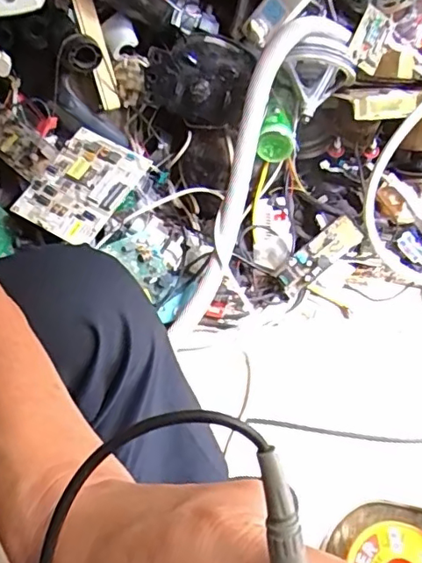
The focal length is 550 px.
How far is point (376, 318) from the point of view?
1004 millimetres

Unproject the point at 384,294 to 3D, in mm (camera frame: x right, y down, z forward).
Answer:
(331, 23, 1030)

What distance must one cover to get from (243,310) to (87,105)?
48.2 cm

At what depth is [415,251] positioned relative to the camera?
104.1 cm

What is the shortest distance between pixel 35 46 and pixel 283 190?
0.515m

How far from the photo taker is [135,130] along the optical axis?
1.072 metres

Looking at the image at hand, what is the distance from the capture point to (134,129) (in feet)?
3.515

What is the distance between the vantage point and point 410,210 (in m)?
1.034

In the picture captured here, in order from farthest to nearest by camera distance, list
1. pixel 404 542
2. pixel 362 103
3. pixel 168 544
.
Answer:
1. pixel 362 103
2. pixel 404 542
3. pixel 168 544

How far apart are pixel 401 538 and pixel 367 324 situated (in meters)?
0.742

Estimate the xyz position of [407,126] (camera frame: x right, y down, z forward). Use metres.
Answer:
(0.338, -0.267, 0.914)

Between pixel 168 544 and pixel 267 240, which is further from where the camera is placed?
pixel 267 240

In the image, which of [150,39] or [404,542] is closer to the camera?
[404,542]

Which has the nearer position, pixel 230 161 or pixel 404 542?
pixel 404 542

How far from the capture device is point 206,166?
100.8 centimetres

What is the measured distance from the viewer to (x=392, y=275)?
1036 mm

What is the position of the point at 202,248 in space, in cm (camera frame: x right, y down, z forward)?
(-1.6, -6.2, 101.3)

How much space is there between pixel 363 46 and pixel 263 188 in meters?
0.305

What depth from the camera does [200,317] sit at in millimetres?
979

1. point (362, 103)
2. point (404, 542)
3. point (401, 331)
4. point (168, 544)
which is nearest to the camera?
point (168, 544)

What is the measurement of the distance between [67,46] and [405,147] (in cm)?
61.8

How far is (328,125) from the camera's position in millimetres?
1008

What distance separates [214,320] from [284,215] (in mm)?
248
